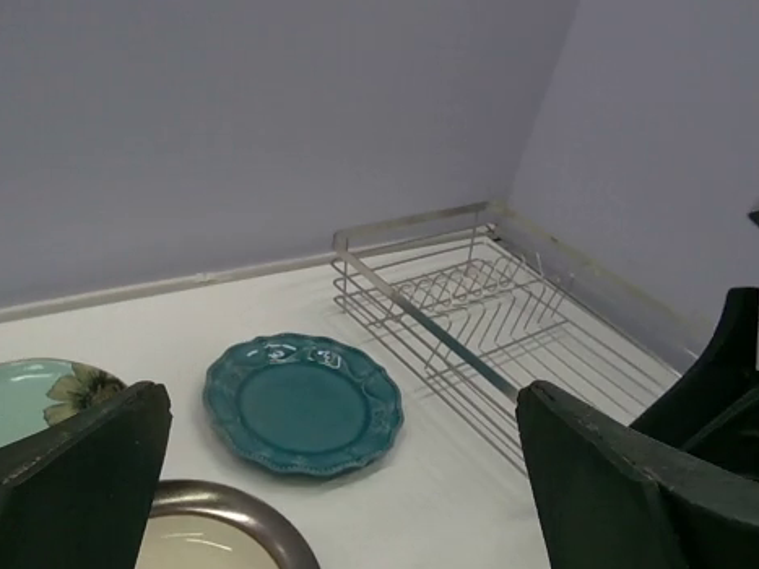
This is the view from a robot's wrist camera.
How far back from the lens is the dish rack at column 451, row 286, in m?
0.915 meters
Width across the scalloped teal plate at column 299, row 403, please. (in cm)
19.9 centimeters
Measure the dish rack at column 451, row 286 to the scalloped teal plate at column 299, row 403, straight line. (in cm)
35.0 centimeters
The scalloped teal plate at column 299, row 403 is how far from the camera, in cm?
65.2 centimeters
